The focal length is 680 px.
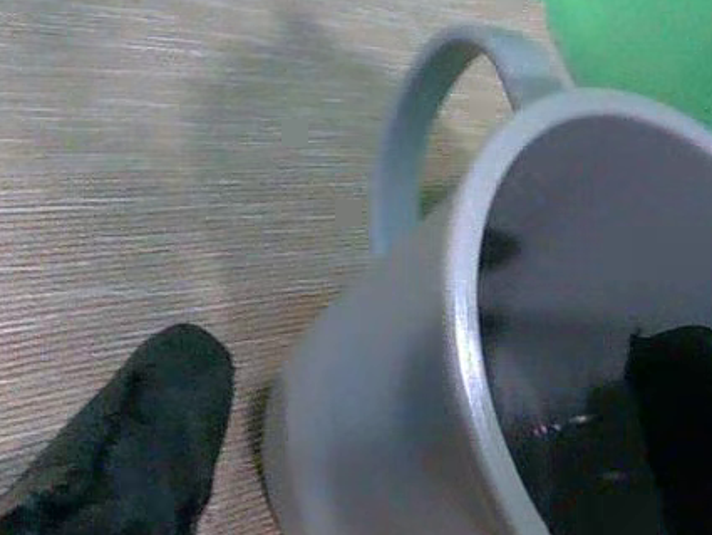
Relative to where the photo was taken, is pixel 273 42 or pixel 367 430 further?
pixel 273 42

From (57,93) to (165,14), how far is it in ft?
0.115

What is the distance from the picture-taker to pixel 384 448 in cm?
7.8

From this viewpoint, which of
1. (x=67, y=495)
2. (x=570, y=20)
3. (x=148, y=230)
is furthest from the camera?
(x=570, y=20)

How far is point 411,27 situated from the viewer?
0.673 feet

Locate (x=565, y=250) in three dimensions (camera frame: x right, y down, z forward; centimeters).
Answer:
(3.7, -0.3, 11.8)

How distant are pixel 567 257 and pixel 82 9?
0.119m

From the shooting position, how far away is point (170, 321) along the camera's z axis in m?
0.131

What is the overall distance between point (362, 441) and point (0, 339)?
0.071 meters

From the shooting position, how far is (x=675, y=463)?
8.7 centimetres

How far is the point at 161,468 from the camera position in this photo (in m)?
0.074

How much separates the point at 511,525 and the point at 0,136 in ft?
0.397

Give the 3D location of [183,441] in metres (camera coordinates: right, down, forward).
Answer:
(-0.020, 0.021, 0.080)

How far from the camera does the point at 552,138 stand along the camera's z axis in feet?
0.297

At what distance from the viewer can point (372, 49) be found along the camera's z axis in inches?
7.56

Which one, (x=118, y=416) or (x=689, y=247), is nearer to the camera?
(x=118, y=416)

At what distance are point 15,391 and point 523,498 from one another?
0.087 metres

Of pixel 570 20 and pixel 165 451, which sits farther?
pixel 570 20

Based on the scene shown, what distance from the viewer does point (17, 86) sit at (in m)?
0.142

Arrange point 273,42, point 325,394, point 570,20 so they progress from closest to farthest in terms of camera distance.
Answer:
point 325,394 < point 273,42 < point 570,20

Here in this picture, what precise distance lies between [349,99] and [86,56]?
6.3 centimetres

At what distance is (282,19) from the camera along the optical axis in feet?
0.594

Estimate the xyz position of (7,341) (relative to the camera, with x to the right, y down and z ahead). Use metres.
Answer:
(-0.059, 0.013, 0.117)
